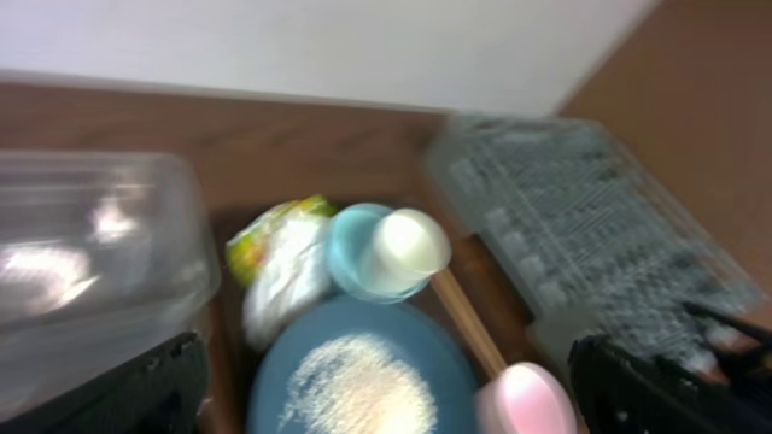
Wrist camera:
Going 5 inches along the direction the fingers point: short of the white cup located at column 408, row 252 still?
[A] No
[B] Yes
B
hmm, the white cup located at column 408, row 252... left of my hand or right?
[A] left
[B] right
B
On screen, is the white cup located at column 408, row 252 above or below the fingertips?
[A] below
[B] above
B
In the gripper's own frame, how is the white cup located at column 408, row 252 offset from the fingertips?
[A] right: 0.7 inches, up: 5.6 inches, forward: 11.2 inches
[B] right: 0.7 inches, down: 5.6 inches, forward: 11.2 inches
B
